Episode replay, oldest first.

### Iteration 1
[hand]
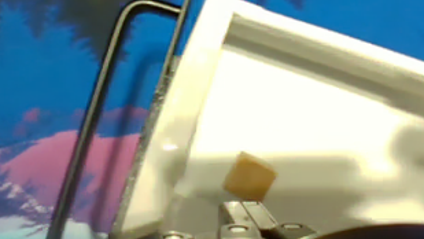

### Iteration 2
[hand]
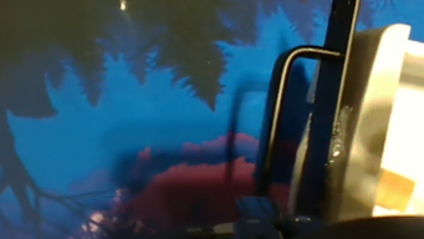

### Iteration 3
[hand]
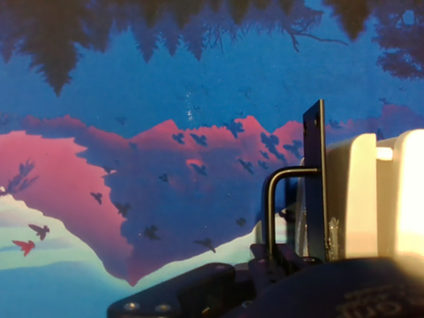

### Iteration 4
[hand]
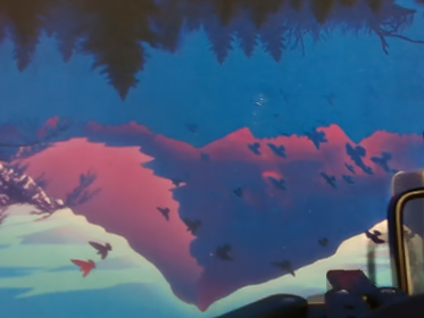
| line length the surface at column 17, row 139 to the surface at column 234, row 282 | 22.1 cm. |
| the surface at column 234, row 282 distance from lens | 43.0 cm. |
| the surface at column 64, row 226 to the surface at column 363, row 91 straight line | 27.8 cm. |
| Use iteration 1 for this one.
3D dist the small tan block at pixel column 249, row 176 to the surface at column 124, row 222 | 8.8 cm. |
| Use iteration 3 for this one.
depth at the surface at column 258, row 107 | 37.9 cm. |
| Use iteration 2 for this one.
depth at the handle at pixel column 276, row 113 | 28.7 cm. |
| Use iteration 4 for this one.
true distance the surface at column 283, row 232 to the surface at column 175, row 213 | 9.3 cm. |
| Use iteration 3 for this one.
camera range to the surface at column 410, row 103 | 38.1 cm. |
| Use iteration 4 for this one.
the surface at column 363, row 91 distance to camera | 42.9 cm. |
